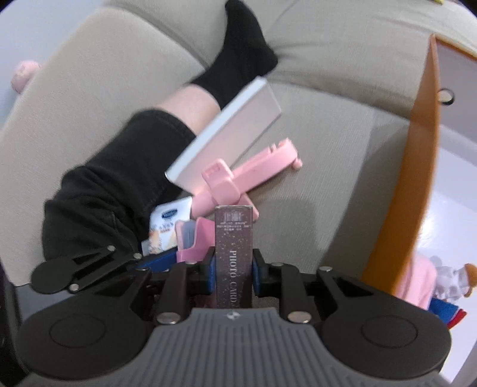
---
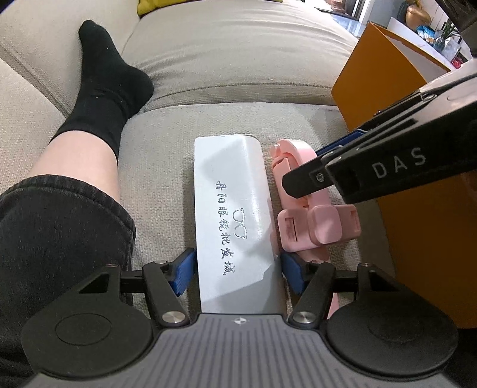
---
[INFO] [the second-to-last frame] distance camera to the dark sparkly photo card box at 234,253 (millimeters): 118
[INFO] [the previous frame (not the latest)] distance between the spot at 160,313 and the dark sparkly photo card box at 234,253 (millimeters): 64
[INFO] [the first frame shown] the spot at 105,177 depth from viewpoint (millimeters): 213
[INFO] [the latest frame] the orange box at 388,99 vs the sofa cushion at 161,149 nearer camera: orange box
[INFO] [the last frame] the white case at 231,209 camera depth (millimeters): 148
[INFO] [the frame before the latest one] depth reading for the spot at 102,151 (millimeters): 227
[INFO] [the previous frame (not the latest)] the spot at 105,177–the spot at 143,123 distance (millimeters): 82
